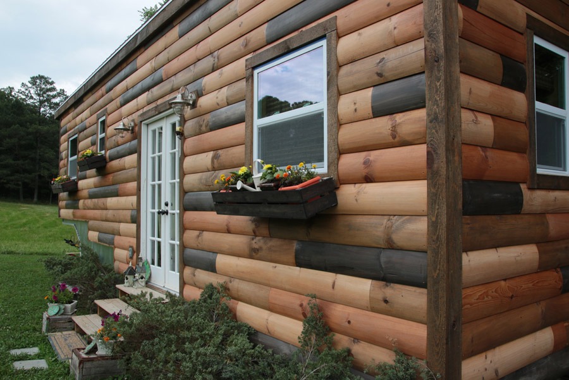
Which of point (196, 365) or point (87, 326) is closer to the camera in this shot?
point (196, 365)

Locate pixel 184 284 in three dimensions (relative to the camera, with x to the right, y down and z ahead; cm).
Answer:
(-118, 112, 485)

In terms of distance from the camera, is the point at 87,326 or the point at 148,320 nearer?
the point at 148,320

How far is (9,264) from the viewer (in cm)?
997

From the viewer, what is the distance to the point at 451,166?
219cm

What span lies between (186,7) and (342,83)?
328cm

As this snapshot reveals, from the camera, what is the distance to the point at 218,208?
3424 mm

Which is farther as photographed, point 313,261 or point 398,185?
point 313,261

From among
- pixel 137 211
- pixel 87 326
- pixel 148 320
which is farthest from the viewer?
pixel 137 211

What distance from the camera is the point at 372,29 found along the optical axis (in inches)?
104

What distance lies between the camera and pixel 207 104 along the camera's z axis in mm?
4566

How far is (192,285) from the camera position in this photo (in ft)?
15.4

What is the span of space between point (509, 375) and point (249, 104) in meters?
2.89

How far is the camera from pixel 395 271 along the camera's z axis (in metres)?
2.39

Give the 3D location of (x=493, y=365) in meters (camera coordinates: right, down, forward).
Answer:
(1.25, 1.05, 2.45)

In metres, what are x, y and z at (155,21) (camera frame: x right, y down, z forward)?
(-1.85, -2.41, 5.88)

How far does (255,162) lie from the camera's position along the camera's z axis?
3672 millimetres

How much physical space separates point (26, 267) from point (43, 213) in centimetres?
1750

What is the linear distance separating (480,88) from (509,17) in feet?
2.26

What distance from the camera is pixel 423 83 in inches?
90.9

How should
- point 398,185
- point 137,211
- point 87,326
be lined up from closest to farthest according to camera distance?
1. point 398,185
2. point 87,326
3. point 137,211

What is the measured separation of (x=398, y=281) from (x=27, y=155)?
40736 mm

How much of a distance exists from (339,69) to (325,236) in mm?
1189
